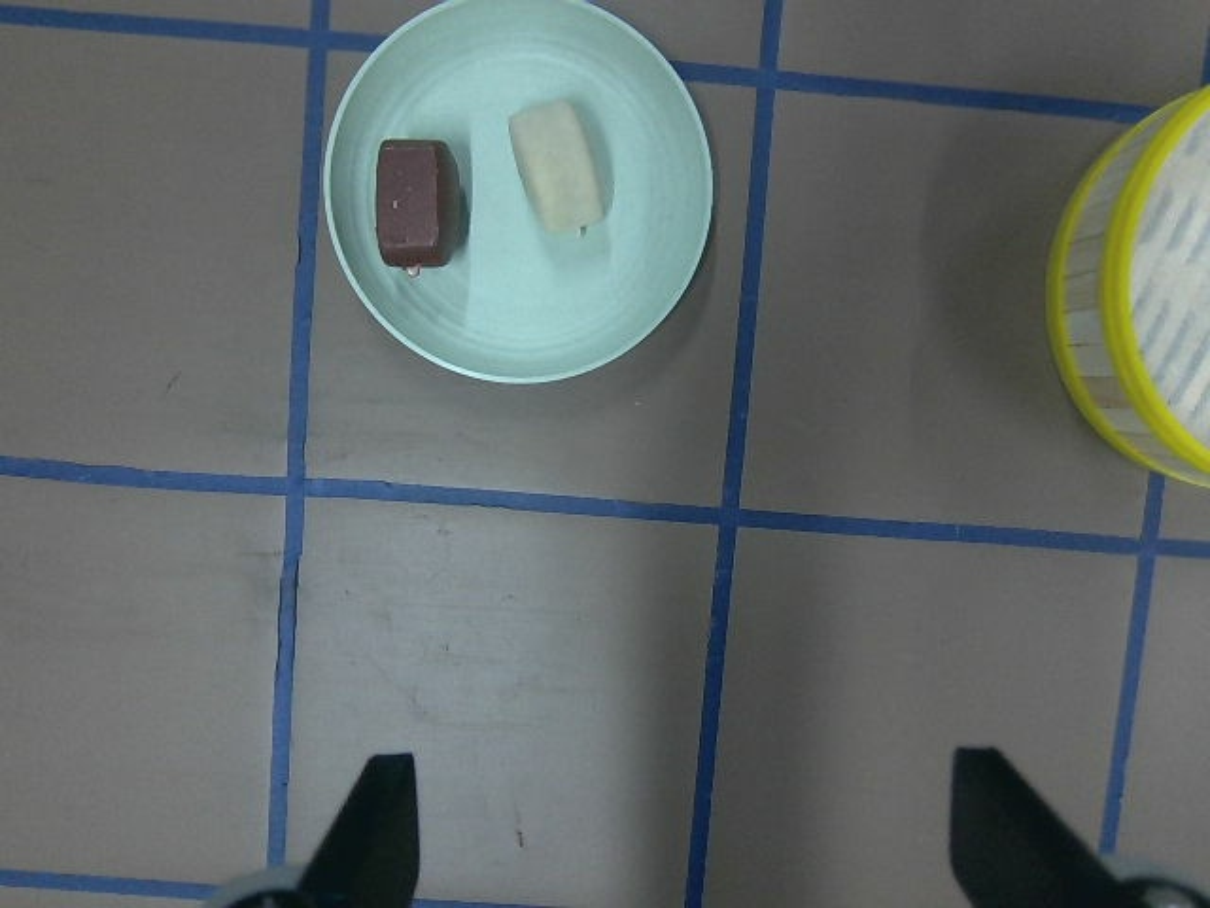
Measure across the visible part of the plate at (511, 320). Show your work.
Actual size: about 19.9 cm
Opposite edges: (324, 192), (711, 192)
Apparent size = 711 - 324 = 387 px
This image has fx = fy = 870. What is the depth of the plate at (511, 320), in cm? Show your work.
Distance from the camera = focal length * actual size / apparent size = 870 * 19.9 / 387 = 44.7 cm
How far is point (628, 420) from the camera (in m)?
0.487
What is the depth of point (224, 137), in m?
0.470
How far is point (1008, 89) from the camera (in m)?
0.477
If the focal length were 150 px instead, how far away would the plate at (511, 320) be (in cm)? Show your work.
Distance from the camera = focal length * actual size / apparent size = 150 * 19.9 / 387 = 7.7 cm
